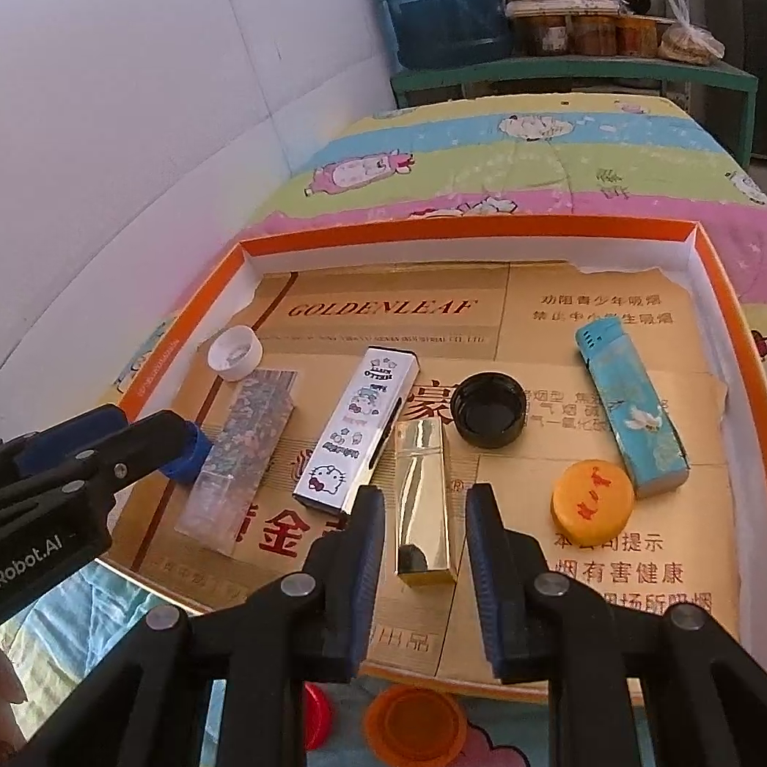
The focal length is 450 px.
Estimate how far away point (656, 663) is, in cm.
6.1
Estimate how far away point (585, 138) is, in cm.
40.2
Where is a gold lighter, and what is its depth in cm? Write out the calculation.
Position in the image: (423, 501)
Edge pixels: (395, 504), (446, 501)
Size in pixels = √((446 − 395)² + (504 − 501)²) = 51 px
Physical size ≈ 1.8 cm
Distance = focal length × physical size ÷ size in pixels = 450 × 1.8 ÷ 51 = 15.9 cm
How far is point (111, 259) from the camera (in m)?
0.271
